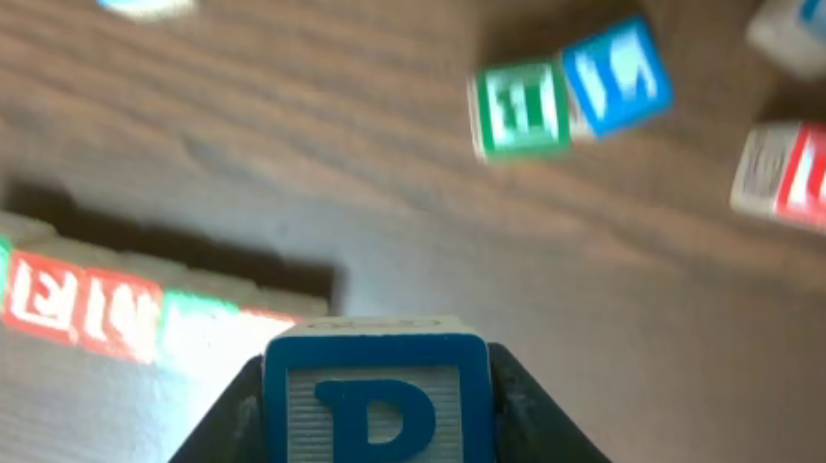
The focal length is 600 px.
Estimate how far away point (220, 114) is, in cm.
24.5
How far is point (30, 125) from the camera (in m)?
0.251
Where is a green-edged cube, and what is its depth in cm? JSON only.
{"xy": [519, 97], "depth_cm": 20.6}
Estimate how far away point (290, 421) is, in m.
0.078
